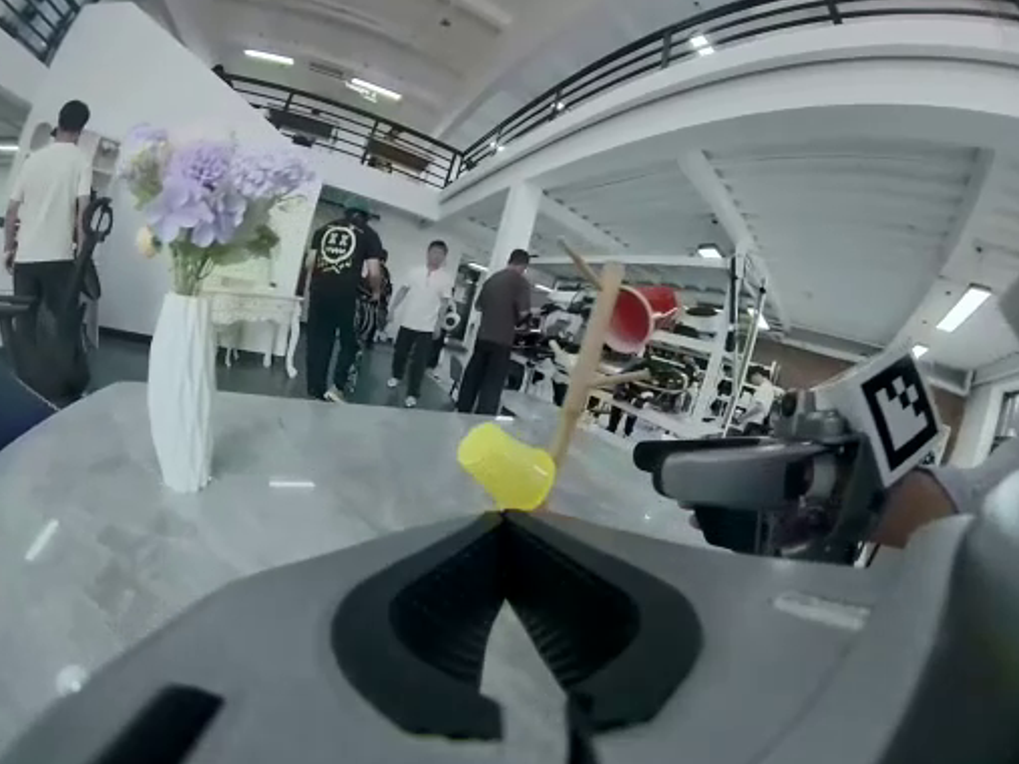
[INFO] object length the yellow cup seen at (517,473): 9.5 cm.
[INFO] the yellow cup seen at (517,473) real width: 5.7 cm.
